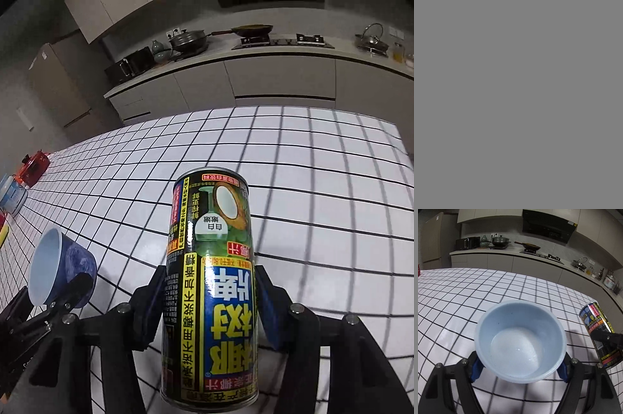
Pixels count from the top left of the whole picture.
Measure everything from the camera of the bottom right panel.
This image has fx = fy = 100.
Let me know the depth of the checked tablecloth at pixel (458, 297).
Somewhere near 9.3in.
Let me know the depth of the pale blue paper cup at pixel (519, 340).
Somewhere near 4.5in.
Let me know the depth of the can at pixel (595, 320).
Somewhere near 5.3in.
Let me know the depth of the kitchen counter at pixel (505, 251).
Somewhere near 49.9in.
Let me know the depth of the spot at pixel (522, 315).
Somewhere near 4.6in.
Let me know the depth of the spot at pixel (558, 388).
Somewhere near 4.4in.
